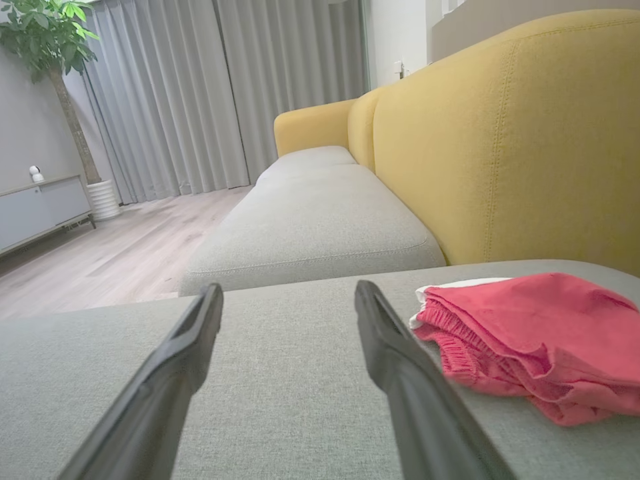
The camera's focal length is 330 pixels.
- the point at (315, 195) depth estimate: 41 in
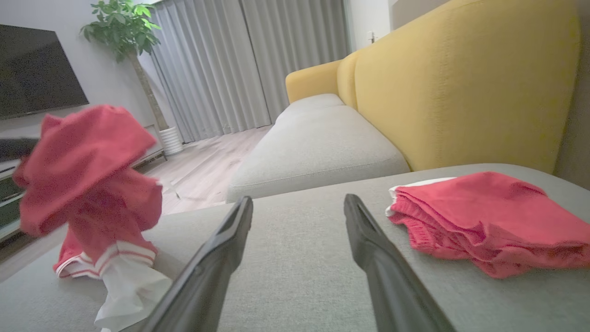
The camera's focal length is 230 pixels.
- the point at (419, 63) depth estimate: 21 in
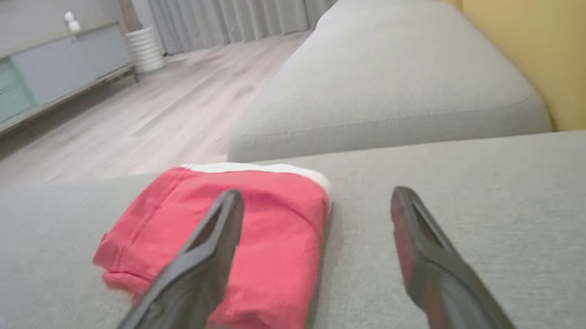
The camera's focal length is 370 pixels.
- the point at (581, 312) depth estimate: 8 in
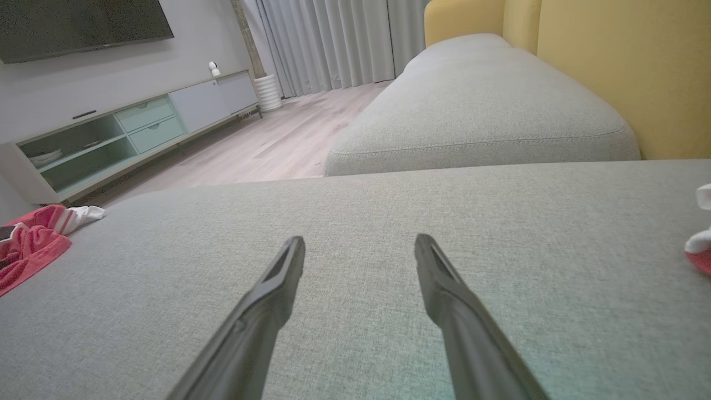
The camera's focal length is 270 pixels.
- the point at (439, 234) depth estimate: 8 in
